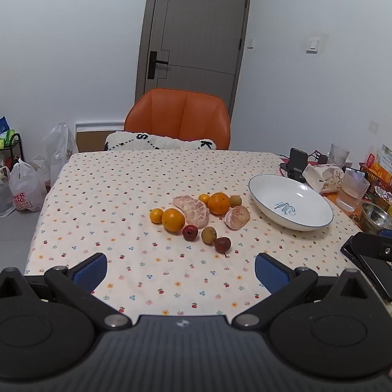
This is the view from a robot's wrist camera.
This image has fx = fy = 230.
The dotted tablecloth seen at (112,193) vs the orange chair seen at (178,118), which is nearer the lens?
=> The dotted tablecloth, I think.
Report the depth value at point (264,99).
=> 153.1 cm from the camera.
Compare the depth of the white plate seen at (262,207) and point (364,122). Which is farther?
=> My answer is point (364,122).
